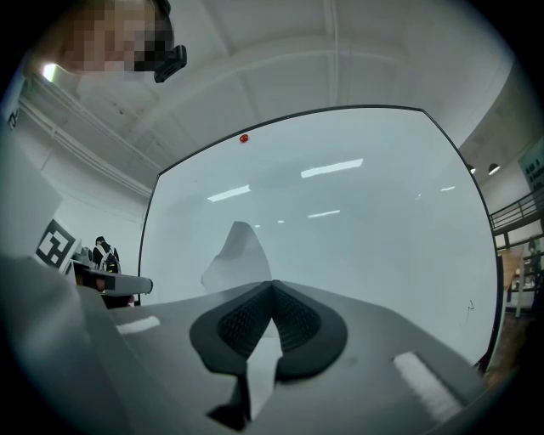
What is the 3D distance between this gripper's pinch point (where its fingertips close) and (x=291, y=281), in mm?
118

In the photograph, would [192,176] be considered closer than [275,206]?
No

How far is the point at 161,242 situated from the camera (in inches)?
13.04

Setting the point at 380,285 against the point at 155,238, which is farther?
the point at 155,238

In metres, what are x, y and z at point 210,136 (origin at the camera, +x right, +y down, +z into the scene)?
(-1.241, -1.616, 2.209)

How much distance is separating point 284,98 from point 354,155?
7.593 feet

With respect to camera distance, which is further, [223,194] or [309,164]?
[223,194]

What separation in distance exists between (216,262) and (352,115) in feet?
1.750

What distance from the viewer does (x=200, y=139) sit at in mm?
2222

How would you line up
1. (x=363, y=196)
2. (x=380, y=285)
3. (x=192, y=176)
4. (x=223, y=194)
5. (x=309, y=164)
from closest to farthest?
(x=380, y=285) < (x=363, y=196) < (x=309, y=164) < (x=223, y=194) < (x=192, y=176)

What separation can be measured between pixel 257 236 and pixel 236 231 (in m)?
0.049

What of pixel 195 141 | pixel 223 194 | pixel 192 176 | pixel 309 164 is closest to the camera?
pixel 309 164

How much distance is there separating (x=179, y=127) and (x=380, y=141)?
9.895ft

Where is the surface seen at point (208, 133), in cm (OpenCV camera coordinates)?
(-125.4, -163.9, 214.6)

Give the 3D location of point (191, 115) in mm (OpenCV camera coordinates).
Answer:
(-1430, -1808, 1716)

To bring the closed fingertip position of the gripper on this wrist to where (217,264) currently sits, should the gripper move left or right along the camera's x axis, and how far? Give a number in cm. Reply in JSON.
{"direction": "left", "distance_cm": 10.6}

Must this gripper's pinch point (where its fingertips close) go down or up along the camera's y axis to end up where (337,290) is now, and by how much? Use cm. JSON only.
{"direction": "down", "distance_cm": 6.6}

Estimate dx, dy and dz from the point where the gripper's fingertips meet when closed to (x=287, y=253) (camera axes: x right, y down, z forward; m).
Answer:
(0.035, 0.013, 0.113)

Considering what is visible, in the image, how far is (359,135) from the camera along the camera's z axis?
257 millimetres

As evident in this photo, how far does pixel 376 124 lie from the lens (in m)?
0.253

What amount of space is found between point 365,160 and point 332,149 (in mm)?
79

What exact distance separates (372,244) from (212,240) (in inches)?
12.63

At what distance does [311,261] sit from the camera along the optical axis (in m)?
0.204

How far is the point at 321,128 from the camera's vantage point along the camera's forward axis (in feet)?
0.965

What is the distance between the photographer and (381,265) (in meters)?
0.167

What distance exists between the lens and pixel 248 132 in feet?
1.217

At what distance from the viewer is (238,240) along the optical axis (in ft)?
0.822
